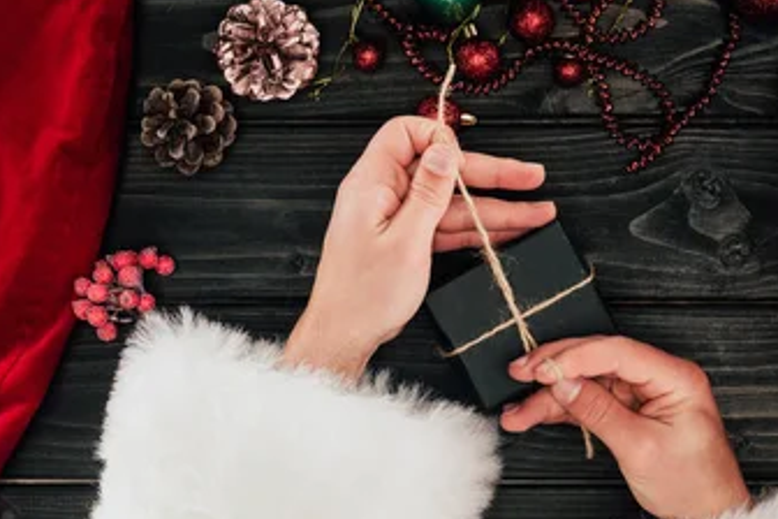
Next: overall length of the small black gift box @ x=538, y=302. Round it. 9cm.
Find the distance between the pine cone @ x=267, y=49 and the small black gift box @ x=538, y=302. Round it. 22cm.
Give an estimate of the distance between the twine string @ x=496, y=262 and the red bead garland @ x=580, y=17. Round it. 18cm.
What's the actual width across the pine cone @ x=267, y=49? Round it. 6cm.
